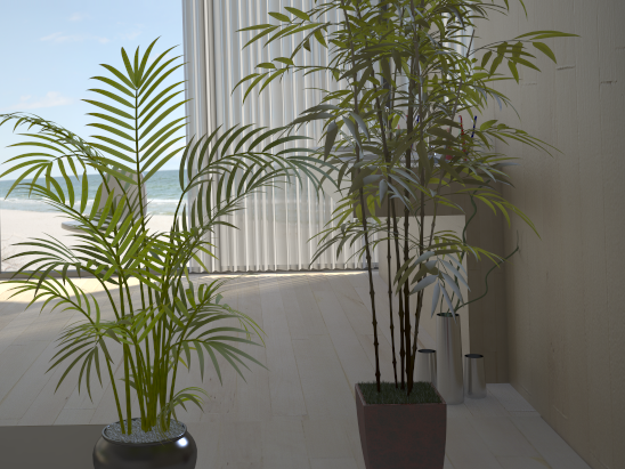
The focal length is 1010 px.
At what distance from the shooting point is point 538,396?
3408 mm

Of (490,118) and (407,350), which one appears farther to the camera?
(490,118)

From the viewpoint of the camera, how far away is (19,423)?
330cm

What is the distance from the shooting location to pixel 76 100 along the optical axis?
16053 mm

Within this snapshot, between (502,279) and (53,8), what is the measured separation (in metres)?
13.5

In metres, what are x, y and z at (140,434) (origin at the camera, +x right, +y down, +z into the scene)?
(-0.42, 0.48, 2.52)

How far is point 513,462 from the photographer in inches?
117

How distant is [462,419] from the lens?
3358 millimetres

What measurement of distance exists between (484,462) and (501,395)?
69cm

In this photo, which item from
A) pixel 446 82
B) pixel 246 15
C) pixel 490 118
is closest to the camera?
pixel 446 82

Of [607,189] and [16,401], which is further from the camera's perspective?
[16,401]

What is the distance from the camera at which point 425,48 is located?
98.9 inches

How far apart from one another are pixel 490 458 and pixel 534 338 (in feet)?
1.80

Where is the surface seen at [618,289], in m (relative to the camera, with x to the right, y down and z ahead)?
(0.75, 0.13, 2.63)

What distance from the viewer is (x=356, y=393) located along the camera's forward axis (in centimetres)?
272

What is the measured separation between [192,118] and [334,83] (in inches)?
34.9

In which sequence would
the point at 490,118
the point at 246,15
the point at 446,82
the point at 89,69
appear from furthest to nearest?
the point at 89,69
the point at 246,15
the point at 490,118
the point at 446,82

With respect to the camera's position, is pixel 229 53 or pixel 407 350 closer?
pixel 407 350

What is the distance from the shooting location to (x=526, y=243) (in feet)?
11.3

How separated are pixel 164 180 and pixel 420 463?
14127 millimetres

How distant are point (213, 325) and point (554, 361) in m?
1.97

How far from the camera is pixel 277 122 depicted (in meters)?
6.10

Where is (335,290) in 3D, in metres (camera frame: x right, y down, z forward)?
(0.12, 0.30, 5.67)
